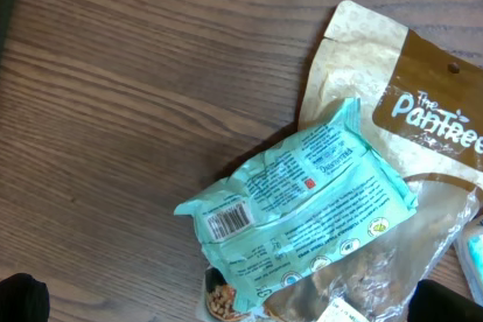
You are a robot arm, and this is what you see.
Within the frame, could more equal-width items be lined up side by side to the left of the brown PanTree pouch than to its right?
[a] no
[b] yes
b
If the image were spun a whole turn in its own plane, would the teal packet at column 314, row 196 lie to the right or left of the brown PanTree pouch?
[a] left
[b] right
a
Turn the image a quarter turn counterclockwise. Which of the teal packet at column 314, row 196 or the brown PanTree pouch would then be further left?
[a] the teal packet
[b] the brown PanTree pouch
b
